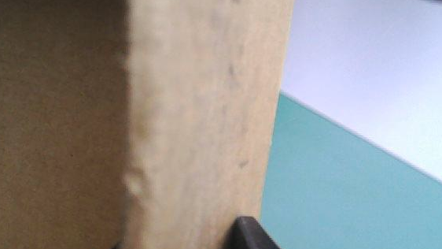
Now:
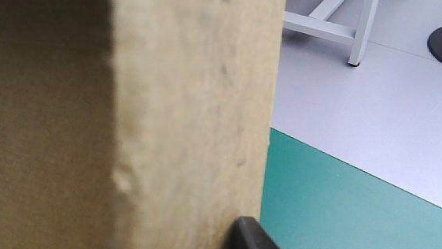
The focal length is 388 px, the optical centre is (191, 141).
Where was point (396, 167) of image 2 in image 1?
[337, 98]
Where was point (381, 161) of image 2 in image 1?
[323, 92]
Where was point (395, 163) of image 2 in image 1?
[337, 94]
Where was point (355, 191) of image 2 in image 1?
[306, 137]
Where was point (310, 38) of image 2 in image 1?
out of view
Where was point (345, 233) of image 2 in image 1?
[295, 183]
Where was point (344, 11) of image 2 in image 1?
out of view
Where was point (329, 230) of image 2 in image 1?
[278, 180]
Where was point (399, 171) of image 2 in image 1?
[339, 101]
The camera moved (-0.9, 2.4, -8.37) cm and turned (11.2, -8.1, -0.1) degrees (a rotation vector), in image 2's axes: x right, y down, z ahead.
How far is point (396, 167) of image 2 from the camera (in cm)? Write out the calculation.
Same point in image 1: (337, 98)
Lens distortion: small
Corrected for the turn = (337, 98) rotated by (-11.2, 8.1, 0.1) degrees = (403, 174)
Shift in x = 403 − 396 = 7 px, too small to triangulate
Depth ≈ 169.0 cm
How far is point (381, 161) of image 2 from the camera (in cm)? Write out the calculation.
Same point in image 1: (323, 92)
Lens distortion: small
Corrected for the turn = (323, 92) rotated by (-11.2, 8.1, 0.1) degrees = (387, 168)
Shift in y = 168 − 161 = 7 px, too small to triangulate
Depth ≈ 171.7 cm
